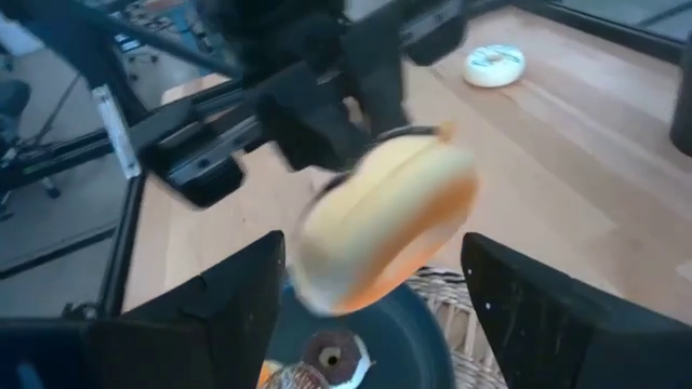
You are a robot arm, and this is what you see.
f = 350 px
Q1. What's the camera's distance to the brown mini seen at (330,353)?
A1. 255 millimeters.

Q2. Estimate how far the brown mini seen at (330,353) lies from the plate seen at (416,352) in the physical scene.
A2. 63 millimeters.

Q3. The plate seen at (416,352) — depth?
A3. 252 millimeters.

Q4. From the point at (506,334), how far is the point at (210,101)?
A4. 679 millimeters.

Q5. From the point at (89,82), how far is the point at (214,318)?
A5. 654 millimeters.

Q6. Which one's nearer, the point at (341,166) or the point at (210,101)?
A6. The point at (341,166).

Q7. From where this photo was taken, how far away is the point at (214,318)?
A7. 61 millimeters.

